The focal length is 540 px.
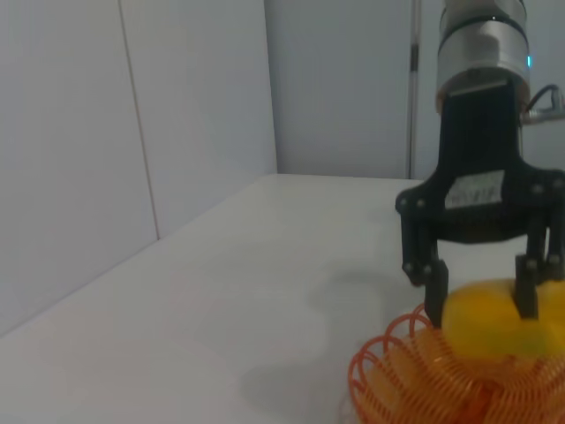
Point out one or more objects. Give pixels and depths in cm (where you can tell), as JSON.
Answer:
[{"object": "banana", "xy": [481, 321]}, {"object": "basket", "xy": [396, 375], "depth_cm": 36.3}]

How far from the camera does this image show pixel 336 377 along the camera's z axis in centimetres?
39.6

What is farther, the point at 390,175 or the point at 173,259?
the point at 390,175

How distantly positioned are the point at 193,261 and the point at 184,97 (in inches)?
8.82

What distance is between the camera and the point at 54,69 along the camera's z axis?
51.5 centimetres

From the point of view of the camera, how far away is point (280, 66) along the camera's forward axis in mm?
892

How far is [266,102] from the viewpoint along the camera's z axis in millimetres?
896

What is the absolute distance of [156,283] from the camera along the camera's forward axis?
1.872ft

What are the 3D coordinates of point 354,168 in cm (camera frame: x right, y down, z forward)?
(13.0, -7.8, 90.3)

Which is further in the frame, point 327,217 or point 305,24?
point 305,24

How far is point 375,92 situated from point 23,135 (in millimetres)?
536

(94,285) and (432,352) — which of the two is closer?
(432,352)

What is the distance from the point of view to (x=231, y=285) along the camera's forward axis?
54.9 cm

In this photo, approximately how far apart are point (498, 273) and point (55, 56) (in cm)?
47.4

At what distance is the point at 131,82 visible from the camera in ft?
1.999

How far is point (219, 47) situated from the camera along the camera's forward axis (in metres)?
0.759

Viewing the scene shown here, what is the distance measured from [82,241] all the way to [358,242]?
306 millimetres

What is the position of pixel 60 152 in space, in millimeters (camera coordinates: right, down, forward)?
(-211, -61, 530)
